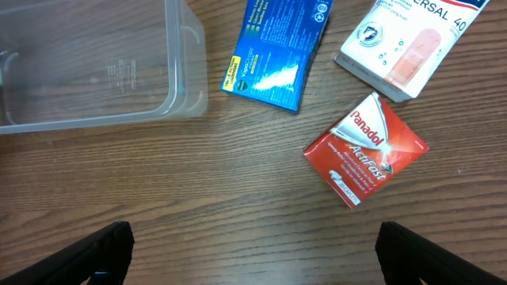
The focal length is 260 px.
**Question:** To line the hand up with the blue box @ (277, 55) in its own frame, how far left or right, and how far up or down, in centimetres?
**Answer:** right 2.4 / up 4.4

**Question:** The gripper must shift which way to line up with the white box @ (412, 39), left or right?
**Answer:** right

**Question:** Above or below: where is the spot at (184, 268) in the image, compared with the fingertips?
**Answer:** below

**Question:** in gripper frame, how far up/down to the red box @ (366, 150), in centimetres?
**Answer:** down 3.4

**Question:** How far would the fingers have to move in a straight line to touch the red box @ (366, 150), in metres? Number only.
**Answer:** 0.177

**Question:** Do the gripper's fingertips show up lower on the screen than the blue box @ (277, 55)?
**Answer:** yep

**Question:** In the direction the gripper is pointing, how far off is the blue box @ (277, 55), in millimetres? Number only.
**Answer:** 186

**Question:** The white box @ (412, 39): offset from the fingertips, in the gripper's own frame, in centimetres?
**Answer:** right 13.5 / up 6.0 / forward 16.1

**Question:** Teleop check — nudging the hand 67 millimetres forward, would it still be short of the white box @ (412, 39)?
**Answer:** yep

